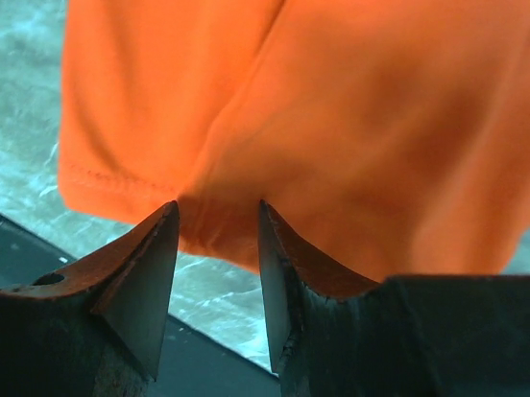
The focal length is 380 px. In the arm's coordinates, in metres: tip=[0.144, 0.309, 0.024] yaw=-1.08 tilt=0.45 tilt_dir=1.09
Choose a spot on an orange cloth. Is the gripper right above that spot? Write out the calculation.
Orange cloth: at (339, 80)
Spot straight below the gripper: (219, 205)
Gap right in the picture: about 0.039 m
Gap up in the picture: about 0.053 m
Picture right, in the arm's axes = (cos(yaw), sin(yaw)) = (cos(-1.08), sin(-1.08)) = (0.471, -0.882)
Picture up, in the arm's axes = (-sin(yaw), cos(yaw)) = (0.882, 0.471)
Move = gap right * picture right + gap up * picture up = 0.039 * (0.471, -0.882) + 0.053 * (0.882, 0.471) = (0.065, -0.009) m
Target = tip + move = (0.144, 0.309) + (0.065, -0.009) = (0.209, 0.300) m
Length of the move = sqrt(0.065^2 + (-0.009)^2) = 0.066 m
Lined up (within 0.02 m)? 0.066 >= 0.02, so no
